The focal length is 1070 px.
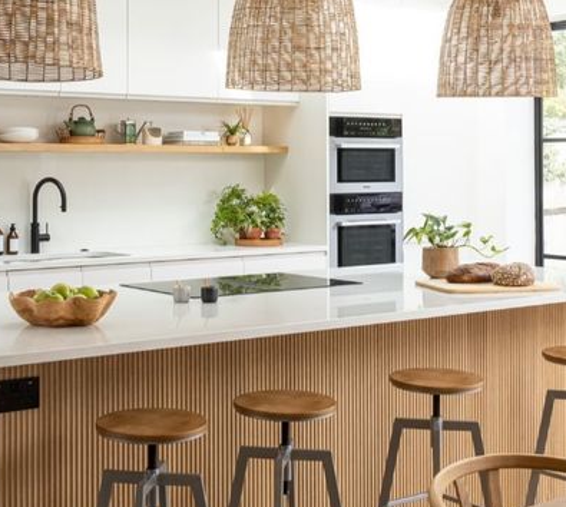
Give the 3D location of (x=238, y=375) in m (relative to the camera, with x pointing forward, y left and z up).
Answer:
(3.53, 0.15, -0.40)

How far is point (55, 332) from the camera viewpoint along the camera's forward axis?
9.43 ft

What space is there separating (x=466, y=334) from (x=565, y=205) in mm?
3323

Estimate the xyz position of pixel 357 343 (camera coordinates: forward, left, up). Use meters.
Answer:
(3.84, -0.26, -0.32)

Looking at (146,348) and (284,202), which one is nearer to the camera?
(146,348)

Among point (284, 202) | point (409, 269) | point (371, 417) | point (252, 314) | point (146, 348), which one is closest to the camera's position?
point (146, 348)

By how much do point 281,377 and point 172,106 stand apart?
10.5 ft

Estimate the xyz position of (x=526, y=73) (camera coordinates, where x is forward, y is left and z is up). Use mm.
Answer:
(4076, -917, 680)

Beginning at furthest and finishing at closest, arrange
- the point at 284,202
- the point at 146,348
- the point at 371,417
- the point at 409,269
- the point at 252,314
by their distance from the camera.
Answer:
the point at 284,202 > the point at 409,269 > the point at 371,417 > the point at 252,314 > the point at 146,348

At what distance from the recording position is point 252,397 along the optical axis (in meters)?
3.24

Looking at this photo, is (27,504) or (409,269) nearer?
(27,504)

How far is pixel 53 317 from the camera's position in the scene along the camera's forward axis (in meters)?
2.93

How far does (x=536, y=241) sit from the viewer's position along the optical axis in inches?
294

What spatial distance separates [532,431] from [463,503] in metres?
2.23

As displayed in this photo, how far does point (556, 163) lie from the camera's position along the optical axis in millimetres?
7306

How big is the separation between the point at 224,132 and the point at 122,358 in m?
3.51

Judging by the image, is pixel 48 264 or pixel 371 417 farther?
pixel 48 264

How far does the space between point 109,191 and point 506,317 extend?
2749 mm

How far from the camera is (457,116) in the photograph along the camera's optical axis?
706 centimetres

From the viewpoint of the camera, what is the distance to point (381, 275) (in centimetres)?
457

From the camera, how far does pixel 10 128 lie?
18.9 ft

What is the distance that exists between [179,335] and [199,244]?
376 centimetres

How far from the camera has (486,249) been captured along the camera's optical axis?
6899 mm
